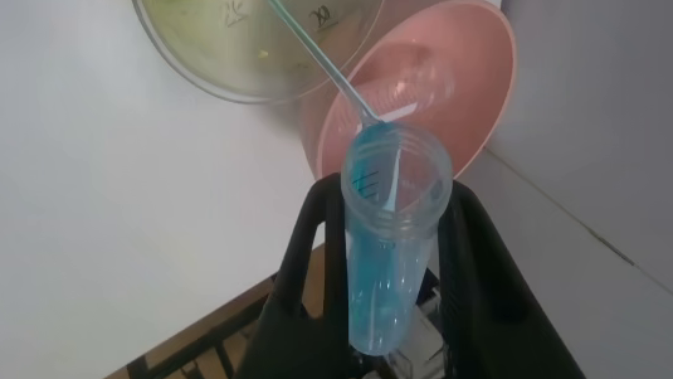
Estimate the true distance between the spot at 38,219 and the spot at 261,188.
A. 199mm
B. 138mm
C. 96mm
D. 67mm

B. 138mm

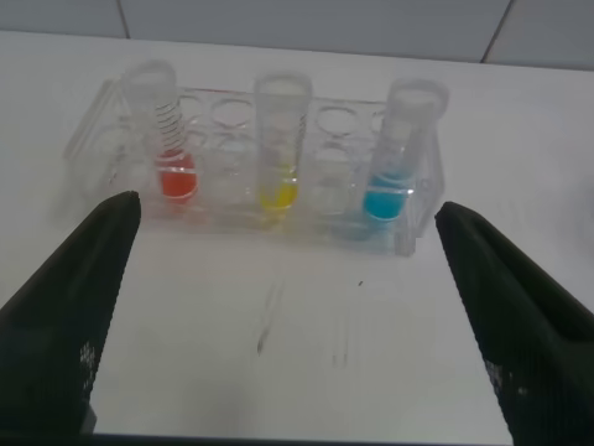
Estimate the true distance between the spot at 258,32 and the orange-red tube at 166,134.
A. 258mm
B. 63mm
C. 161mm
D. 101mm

A. 258mm

